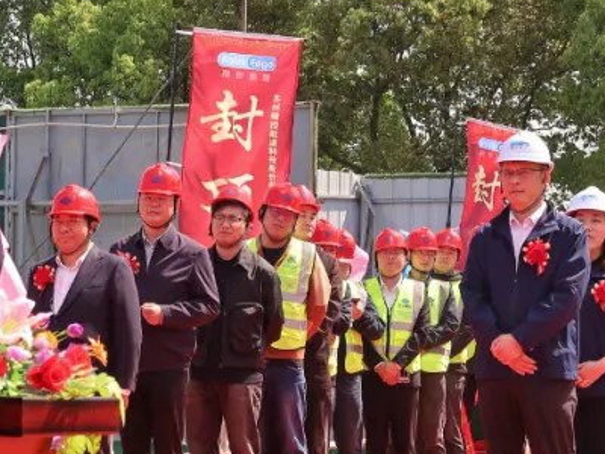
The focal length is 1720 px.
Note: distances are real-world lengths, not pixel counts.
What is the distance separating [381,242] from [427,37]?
2654cm

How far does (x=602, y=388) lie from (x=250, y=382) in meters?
2.14

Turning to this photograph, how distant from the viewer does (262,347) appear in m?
9.29

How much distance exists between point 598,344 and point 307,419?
11.2 feet

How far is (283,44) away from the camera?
14255 mm

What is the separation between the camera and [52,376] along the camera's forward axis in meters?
3.59

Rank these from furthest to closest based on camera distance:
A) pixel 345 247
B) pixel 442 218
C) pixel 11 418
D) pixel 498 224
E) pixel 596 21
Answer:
1. pixel 596 21
2. pixel 442 218
3. pixel 345 247
4. pixel 498 224
5. pixel 11 418

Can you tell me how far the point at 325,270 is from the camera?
34.8ft

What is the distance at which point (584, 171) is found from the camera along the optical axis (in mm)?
36004

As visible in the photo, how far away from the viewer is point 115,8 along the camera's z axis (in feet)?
152

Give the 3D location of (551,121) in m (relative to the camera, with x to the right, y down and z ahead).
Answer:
(5.56, -2.35, 38.48)

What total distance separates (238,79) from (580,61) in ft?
74.4

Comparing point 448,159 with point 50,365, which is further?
point 448,159

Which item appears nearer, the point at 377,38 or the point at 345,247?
the point at 345,247

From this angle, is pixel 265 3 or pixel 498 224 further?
pixel 265 3

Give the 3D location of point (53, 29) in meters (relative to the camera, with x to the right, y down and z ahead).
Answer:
(-6.94, -5.50, 48.15)

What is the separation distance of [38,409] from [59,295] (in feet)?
15.2

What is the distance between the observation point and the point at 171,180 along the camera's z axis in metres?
8.83

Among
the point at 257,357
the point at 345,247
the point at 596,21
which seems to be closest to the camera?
the point at 257,357

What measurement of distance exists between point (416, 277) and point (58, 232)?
434 centimetres

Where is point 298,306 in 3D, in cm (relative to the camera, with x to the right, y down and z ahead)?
(-2, 46, 994)

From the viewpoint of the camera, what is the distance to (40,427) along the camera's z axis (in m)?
3.49

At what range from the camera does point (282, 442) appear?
10.1 meters
